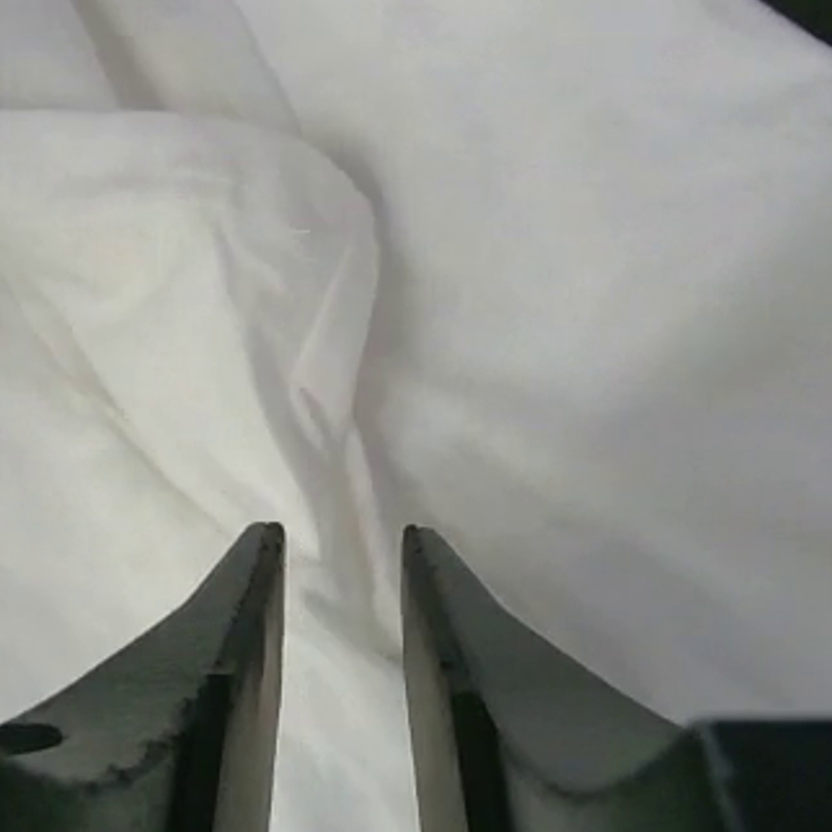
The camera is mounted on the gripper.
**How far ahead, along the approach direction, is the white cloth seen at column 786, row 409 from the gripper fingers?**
Around 0.027 m forward.

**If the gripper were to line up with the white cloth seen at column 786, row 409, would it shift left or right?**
Should be right.

